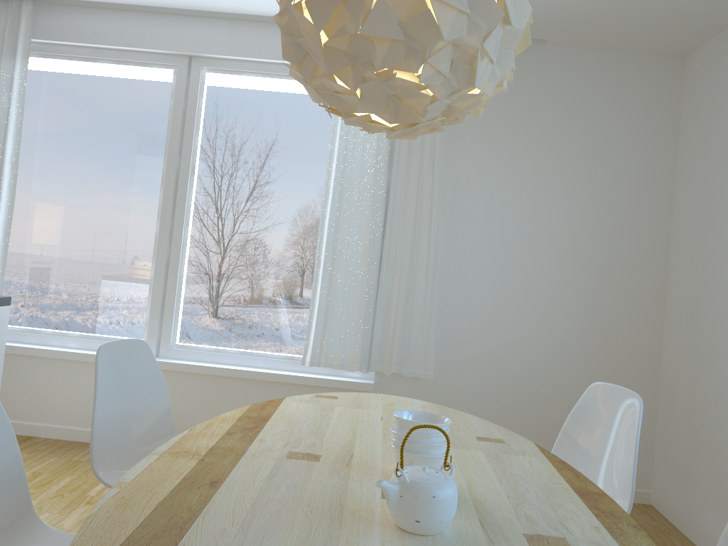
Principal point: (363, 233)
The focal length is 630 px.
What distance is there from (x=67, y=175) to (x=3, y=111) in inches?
21.1

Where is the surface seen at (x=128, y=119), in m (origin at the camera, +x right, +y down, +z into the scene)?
(-1.51, -0.73, 4.04)

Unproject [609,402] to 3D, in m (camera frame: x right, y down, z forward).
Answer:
(0.92, 0.63, 2.35)

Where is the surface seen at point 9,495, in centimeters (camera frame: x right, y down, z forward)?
(-91, 67, 161)

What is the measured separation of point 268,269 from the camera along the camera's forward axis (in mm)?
3968

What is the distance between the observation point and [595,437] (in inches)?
92.9

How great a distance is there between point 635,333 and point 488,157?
1384 mm

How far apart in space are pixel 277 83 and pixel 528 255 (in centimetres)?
191

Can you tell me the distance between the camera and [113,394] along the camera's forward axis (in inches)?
86.8

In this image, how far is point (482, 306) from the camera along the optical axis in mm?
3820

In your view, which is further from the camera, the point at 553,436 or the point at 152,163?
the point at 152,163

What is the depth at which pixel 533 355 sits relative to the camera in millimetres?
3796

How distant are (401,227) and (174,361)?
1609 mm

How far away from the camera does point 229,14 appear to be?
13.0 feet

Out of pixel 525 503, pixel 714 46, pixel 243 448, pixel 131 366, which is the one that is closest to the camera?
pixel 525 503

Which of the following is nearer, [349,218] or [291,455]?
[291,455]

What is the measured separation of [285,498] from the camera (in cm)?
140

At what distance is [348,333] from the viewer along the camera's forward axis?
12.2ft

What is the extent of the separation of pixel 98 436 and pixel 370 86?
151cm

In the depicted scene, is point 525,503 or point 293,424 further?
point 293,424

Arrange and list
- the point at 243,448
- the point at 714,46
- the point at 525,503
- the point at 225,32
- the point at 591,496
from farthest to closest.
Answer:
the point at 225,32 > the point at 714,46 > the point at 243,448 > the point at 591,496 > the point at 525,503

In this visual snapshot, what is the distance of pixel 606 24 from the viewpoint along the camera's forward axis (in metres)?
3.48

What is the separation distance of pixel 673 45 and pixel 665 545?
273 cm
